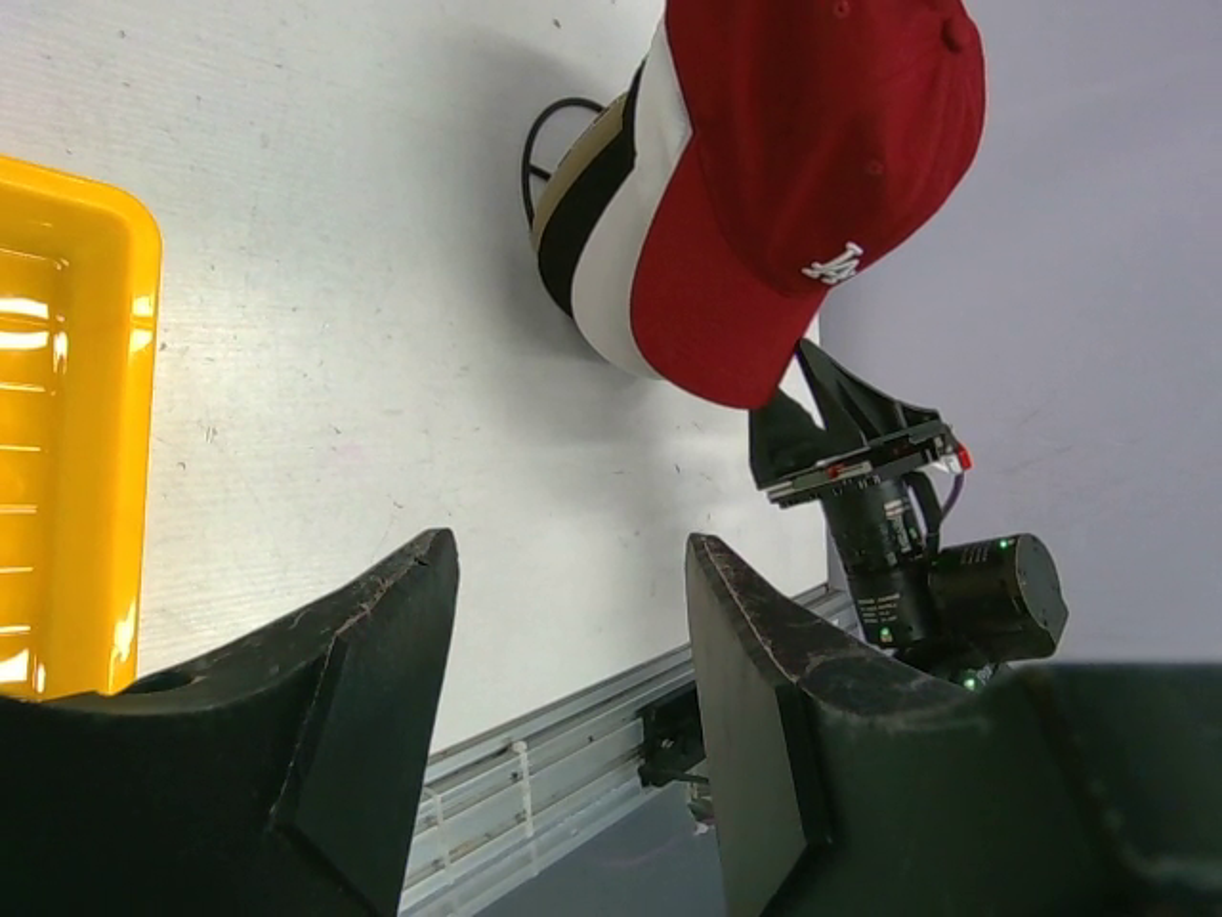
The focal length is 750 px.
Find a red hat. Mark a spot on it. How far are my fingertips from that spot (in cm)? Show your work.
Where the fingertips would meet: at (569, 550), depth ~ 14.9 cm
Red hat: at (804, 132), depth ~ 35.0 cm
Ahead = object depth - fingertip depth = 35.0 - 14.9 = 20.1 cm
Right of the fingertips ~ 10.3 cm
Down from the fingertips ~ -17.3 cm
Total distance = sqrt(ahead**2 + right**2 + down**2) = sqrt(20.1**2 + 10.3**2 + (-17.3)**2) = 28.4 cm
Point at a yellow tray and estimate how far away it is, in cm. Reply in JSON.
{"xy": [79, 239], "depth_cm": 28.1}
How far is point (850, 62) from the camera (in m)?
0.334
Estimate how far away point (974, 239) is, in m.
0.760
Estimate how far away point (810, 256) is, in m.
0.395
